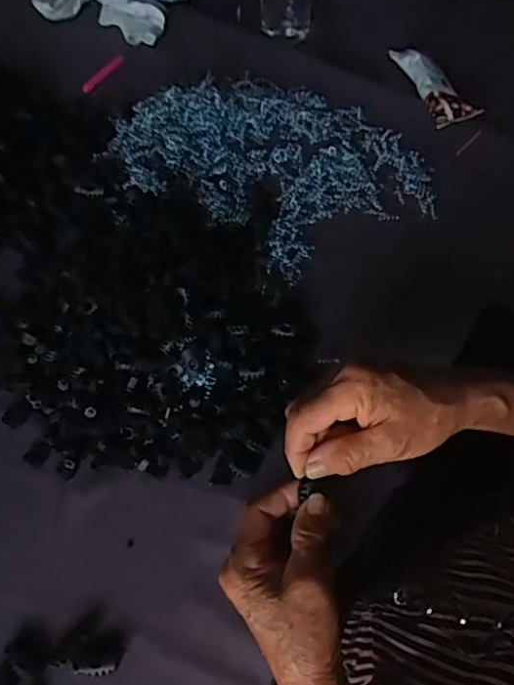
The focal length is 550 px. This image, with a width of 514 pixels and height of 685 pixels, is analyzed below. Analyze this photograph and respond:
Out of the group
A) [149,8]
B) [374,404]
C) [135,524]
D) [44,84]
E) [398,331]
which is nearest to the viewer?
[374,404]

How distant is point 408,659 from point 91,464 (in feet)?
0.846

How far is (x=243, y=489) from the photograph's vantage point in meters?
0.394

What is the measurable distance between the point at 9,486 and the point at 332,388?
263 millimetres

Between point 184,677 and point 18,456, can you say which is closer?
point 184,677

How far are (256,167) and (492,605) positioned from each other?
440 millimetres

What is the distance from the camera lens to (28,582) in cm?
37.2

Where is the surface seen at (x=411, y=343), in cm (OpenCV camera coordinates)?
(12.9, 0.3, 44.7)

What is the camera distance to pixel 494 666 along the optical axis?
0.736 feet

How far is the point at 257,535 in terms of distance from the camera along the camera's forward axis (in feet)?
1.034

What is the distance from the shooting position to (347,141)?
0.573 m

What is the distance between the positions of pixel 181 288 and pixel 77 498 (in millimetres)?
177

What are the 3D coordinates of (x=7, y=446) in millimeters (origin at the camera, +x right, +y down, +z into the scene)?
(-191, 82, 425)

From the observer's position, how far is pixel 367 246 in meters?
0.512

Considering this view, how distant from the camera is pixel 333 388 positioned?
0.309 m

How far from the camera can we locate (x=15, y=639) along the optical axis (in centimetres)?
35.2

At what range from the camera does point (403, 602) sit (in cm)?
33.7

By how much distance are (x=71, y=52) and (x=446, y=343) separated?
0.525 m

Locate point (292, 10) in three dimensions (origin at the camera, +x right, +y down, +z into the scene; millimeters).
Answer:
(46, -395, 703)

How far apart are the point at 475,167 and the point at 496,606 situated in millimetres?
469

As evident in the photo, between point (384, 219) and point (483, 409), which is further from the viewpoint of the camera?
point (384, 219)

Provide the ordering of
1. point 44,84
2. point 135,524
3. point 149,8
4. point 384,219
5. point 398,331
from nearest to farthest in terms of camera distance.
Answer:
point 135,524 < point 398,331 < point 384,219 < point 44,84 < point 149,8

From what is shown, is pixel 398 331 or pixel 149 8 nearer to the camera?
pixel 398 331
